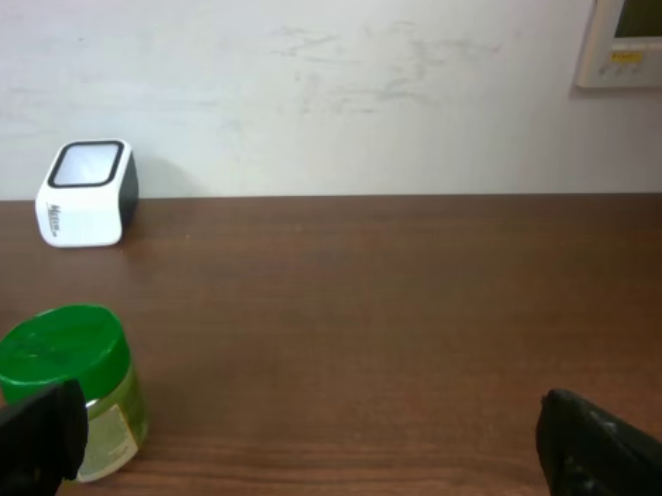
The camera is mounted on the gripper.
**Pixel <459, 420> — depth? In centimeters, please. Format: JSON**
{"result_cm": 30.6}

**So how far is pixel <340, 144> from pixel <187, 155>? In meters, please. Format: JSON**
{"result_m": 0.204}

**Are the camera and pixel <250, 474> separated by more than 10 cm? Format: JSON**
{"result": true}

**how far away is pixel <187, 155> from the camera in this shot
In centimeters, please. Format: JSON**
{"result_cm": 59.5}

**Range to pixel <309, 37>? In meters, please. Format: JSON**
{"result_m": 0.532}

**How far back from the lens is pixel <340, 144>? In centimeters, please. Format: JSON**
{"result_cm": 59.9}

